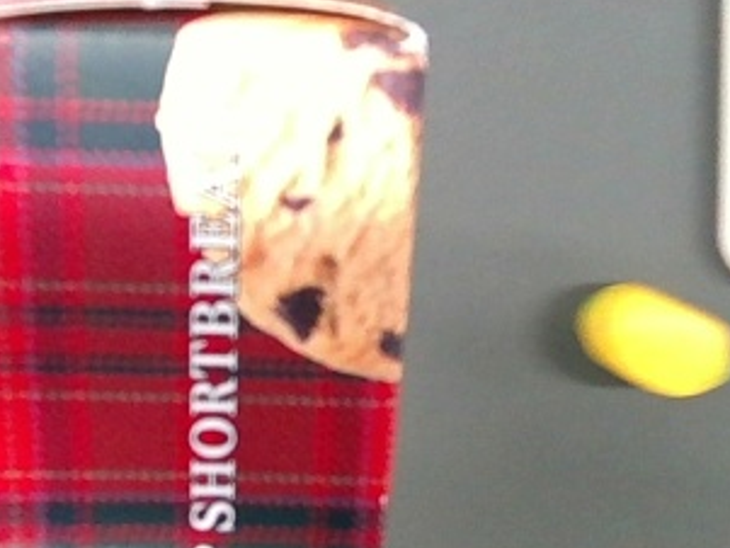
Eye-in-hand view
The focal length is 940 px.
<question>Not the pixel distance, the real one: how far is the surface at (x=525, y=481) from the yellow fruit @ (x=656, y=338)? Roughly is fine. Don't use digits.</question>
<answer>twelve centimetres</answer>
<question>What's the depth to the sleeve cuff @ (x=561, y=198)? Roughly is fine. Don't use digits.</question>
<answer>sleeve cuff not visible</answer>
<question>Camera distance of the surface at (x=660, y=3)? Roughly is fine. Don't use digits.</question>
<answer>fifty-two centimetres</answer>
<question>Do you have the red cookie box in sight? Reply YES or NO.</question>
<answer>YES</answer>
